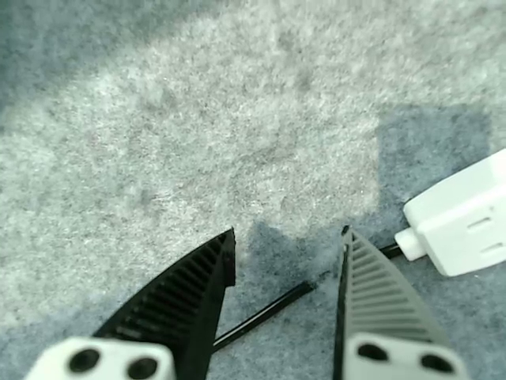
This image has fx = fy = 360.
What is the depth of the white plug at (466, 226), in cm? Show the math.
Actual span ≈ 3.3 cm
Edges: (443, 180), (487, 267)
Span in pixels = √((487 - 443)² + (267 - 180)²) = 97 px
Depth = focal length × actual span / span in pixels = 360 × 3.3 / 97 = 12.2 cm
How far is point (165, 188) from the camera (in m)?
0.135
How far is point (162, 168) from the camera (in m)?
0.132
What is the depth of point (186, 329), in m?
0.087
